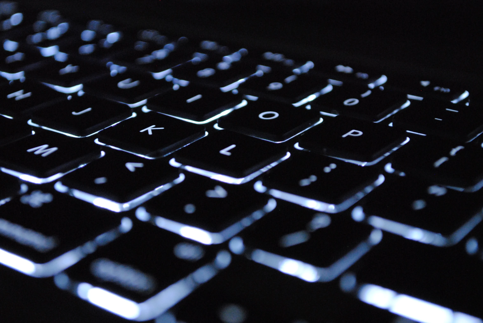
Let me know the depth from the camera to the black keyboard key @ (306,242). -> 10.4 centimeters
